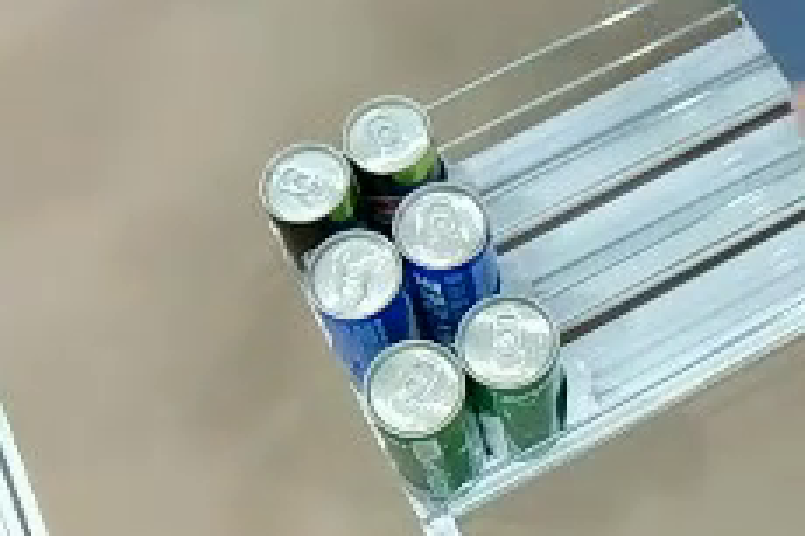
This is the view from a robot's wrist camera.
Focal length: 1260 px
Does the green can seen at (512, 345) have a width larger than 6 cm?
No.
